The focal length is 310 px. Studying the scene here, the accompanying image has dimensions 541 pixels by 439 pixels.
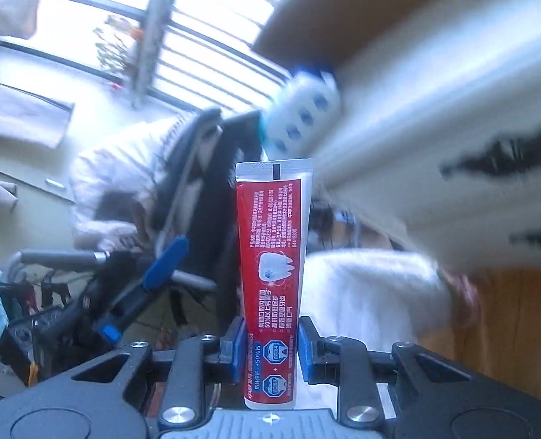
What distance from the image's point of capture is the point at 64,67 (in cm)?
136.8

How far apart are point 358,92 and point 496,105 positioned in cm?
15.5

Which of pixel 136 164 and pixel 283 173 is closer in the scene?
pixel 283 173

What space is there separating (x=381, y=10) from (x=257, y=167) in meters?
0.312

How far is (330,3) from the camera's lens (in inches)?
11.57

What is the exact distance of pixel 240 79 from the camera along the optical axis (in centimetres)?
125.4

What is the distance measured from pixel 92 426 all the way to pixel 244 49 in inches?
49.66

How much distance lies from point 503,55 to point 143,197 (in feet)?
1.823

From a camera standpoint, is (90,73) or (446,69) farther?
(90,73)

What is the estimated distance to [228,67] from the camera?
3.956ft

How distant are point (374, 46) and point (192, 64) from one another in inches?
44.65

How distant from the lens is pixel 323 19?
320 millimetres

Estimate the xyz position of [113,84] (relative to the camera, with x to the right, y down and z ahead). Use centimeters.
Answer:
(-85.4, -76.3, 146.7)

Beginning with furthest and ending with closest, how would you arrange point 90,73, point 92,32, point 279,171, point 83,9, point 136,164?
point 90,73
point 92,32
point 83,9
point 136,164
point 279,171

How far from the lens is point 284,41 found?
14.54 inches

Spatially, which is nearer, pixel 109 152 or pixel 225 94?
pixel 109 152

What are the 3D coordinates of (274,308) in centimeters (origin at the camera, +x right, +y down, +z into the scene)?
(0.2, 3.2, 10.9)

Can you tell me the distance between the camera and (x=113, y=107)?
4.930ft

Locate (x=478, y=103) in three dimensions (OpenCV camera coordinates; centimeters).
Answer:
(16.6, -9.8, 20.1)

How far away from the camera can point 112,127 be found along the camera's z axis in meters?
1.487

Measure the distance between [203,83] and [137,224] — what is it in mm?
1009

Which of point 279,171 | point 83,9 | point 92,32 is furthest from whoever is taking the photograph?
point 92,32

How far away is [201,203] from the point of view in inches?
23.96
